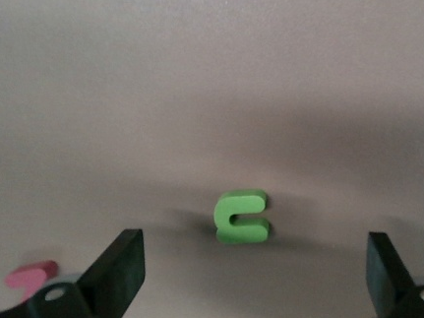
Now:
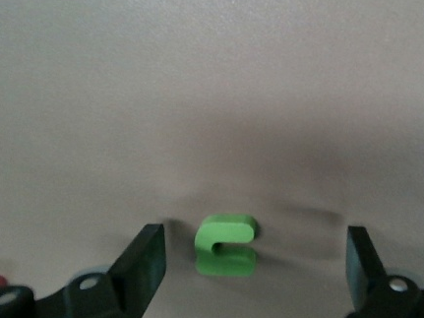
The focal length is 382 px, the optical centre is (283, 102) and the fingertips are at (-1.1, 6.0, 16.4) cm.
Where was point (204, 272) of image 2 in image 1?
[224, 240]
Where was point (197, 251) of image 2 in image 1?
[216, 222]
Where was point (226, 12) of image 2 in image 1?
[221, 11]
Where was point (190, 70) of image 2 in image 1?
[195, 66]
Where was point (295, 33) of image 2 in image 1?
[283, 24]
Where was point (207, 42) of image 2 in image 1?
[207, 40]
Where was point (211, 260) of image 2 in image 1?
[228, 230]
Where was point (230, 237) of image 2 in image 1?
[244, 209]
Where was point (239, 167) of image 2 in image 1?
[247, 148]
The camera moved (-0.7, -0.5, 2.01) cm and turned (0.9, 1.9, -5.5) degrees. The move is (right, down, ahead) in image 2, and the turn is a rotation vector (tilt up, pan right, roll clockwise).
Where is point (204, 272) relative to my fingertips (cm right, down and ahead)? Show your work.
Same point in image 1: (224, 240)
Lens distortion: small
Corrected for the turn = (224, 240) rotated by (-0.9, -1.9, 5.5) degrees = (197, 241)
Parallax in y = 241 - 272 = -31 px
Pixels from centre = 241 - 102 = 139 px
Depth = (focal length * move down - pixels from centre * move ahead) / parallax = (382 * (-0.5) - 139 * 2.01) / (-31) = (-191 - 279.39) / (-31) = -470.39 / (-31) = 15.2 cm
Right of the camera = (x - centre x) * depth / focal length = (204 - 283) * 15.2 / 382 = -3.1 cm
Down from the camera = (y - centre y) * depth / focal length = (272 - 102) * 15.2 / 382 = 6.8 cm
Offset = (right, down, depth) - fingertips = (-3.1, 6.8, 15.2) - (-1.1, 6.0, 16.4) = (-2.0, 0.8, -1.2) cm
Between the fingers? maybe
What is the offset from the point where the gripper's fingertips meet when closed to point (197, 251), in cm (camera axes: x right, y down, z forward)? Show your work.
Same point in image 1: (216, 222)
Lens distortion: small
Corrected for the turn = (216, 222) rotated by (-0.9, -1.9, 5.5) degrees = (191, 222)
Parallax in y = 222 - 251 = -29 px
Pixels from centre = 222 - 102 = 120 px
Depth = (focal length * move down - pixels from centre * move ahead) / parallax = (382 * (-0.5) - 120 * 2.01) / (-29) = (-191 - 241.2) / (-29) = -432.2 / (-29) = 14.9 cm
Right of the camera = (x - centre x) * depth / focal length = (197 - 283) * 14.9 / 382 = -3.4 cm
Down from the camera = (y - centre y) * depth / focal length = (251 - 102) * 14.9 / 382 = 5.8 cm
Offset = (right, down, depth) - fingertips = (-3.4, 5.8, 14.9) - (-1.1, 6.0, 16.4) = (-2.3, -0.2, -1.5) cm
Between the fingers? maybe
